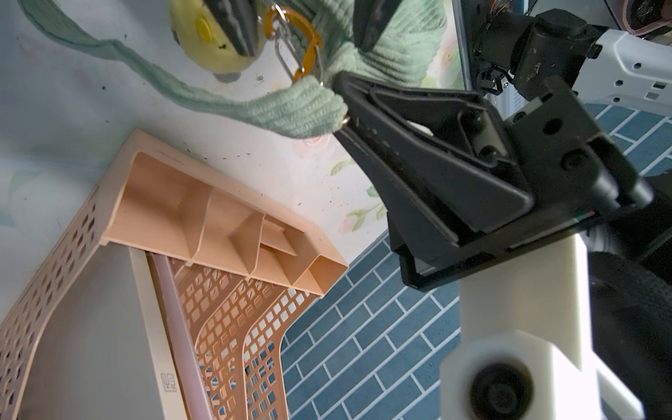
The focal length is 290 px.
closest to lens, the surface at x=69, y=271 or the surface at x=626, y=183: The surface at x=626, y=183
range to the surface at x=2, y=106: 218 mm
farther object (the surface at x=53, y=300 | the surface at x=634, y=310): The surface at x=53, y=300
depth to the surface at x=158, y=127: 290 mm
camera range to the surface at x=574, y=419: 79 mm
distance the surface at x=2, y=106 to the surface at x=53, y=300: 160 mm
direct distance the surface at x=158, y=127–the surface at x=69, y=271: 153 mm
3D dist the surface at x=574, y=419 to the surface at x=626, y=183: 78 mm
